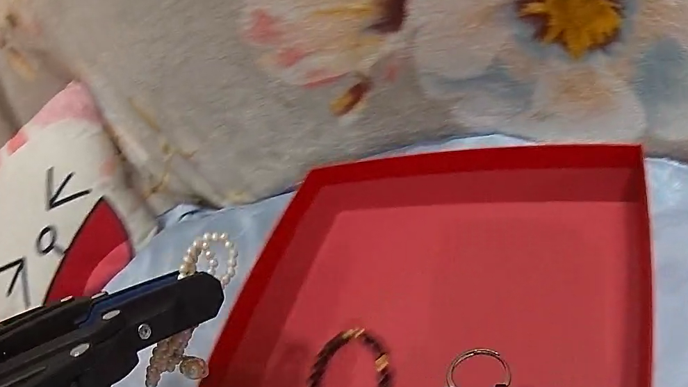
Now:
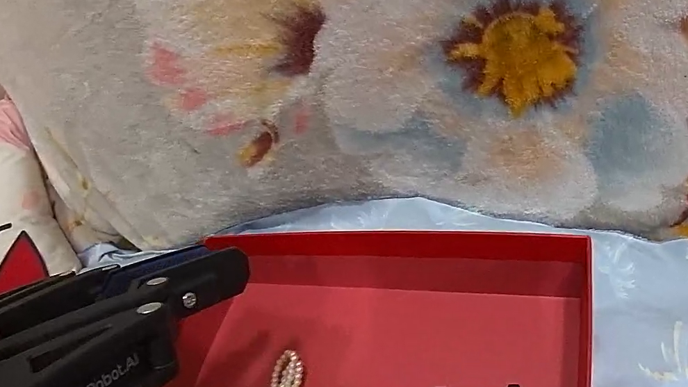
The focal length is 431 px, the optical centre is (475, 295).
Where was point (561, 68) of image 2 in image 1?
[609, 20]
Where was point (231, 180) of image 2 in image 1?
[323, 129]
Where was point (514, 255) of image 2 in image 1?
[583, 163]
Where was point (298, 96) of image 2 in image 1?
[391, 50]
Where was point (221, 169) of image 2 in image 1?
[313, 120]
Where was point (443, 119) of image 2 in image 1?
[516, 64]
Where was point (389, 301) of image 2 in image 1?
[477, 212]
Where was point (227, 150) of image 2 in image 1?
[321, 101]
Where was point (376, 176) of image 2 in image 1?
[458, 118]
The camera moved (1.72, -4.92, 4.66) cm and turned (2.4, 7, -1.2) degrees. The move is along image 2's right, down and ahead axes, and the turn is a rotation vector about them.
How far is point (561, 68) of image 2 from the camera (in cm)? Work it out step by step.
Same point in image 1: (609, 20)
Lens distortion: too large to triangulate
Depth by eye ≈ 19.2 cm
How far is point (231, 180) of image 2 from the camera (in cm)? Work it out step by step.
Same point in image 1: (323, 129)
Lens distortion: too large to triangulate
Depth by eye ≈ 30.5 cm
